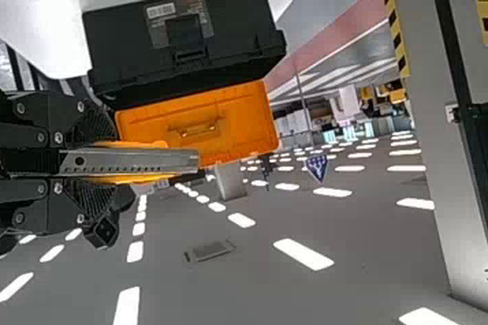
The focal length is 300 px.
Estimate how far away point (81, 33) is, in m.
0.581
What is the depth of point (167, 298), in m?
3.612
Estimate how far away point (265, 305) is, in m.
3.045
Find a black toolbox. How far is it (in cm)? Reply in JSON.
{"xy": [175, 48], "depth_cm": 50.8}
